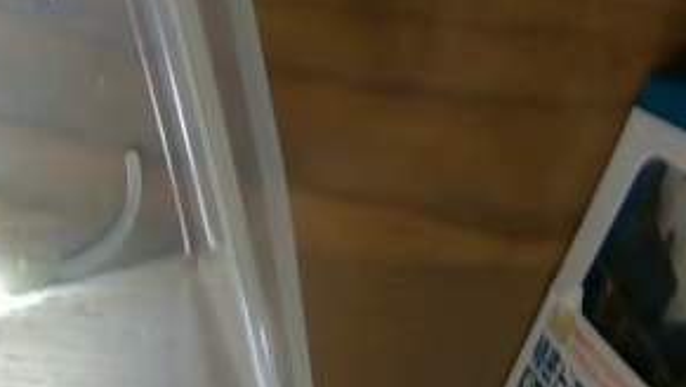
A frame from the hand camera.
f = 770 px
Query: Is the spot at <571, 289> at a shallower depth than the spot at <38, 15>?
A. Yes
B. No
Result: B.
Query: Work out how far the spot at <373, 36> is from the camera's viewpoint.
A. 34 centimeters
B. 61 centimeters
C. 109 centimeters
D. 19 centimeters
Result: D.
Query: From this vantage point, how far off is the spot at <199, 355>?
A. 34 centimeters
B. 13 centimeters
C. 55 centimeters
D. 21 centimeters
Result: D.
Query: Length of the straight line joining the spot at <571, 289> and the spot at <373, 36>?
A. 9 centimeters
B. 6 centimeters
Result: A.
